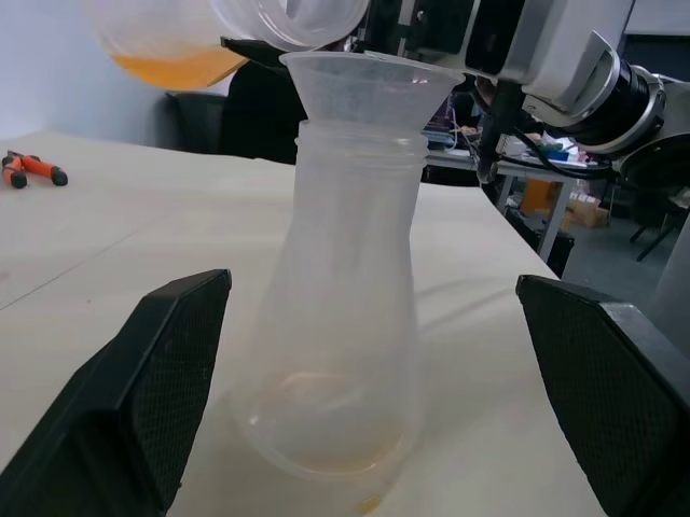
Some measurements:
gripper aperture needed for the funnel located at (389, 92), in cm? 1.8
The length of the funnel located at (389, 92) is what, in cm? 4.6
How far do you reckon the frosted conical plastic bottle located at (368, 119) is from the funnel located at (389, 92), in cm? 1.0
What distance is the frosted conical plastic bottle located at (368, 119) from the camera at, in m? 0.125
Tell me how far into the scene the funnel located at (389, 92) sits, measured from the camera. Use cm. 12.1
